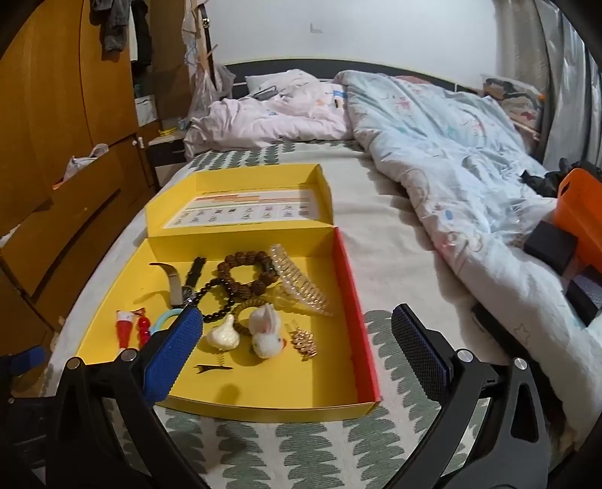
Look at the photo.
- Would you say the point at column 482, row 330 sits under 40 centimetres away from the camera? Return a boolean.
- true
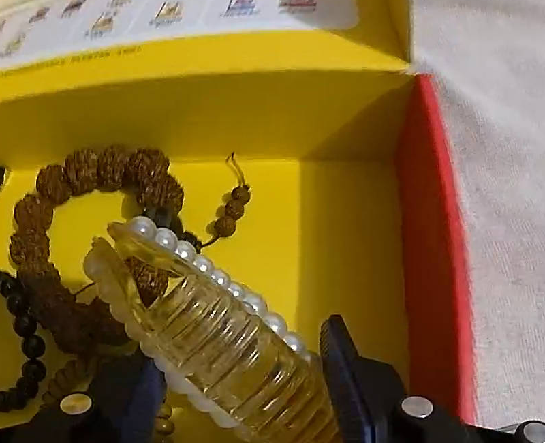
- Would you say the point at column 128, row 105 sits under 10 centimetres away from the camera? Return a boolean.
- false
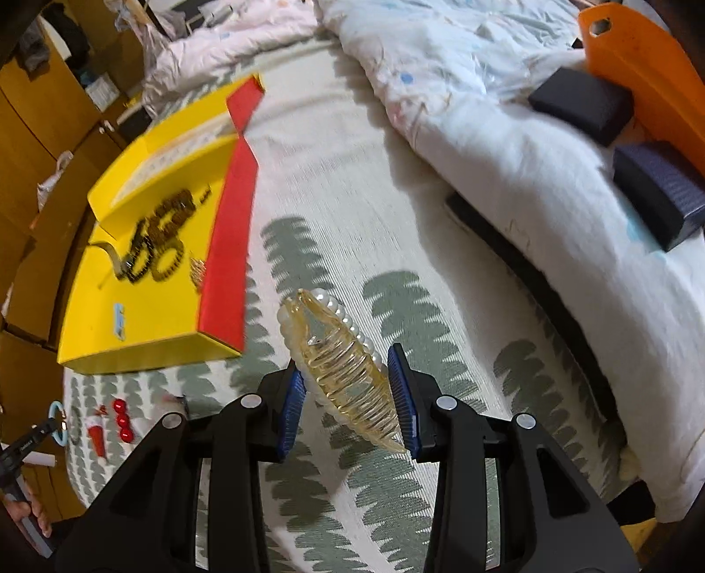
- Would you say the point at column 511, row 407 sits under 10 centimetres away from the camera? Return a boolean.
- false
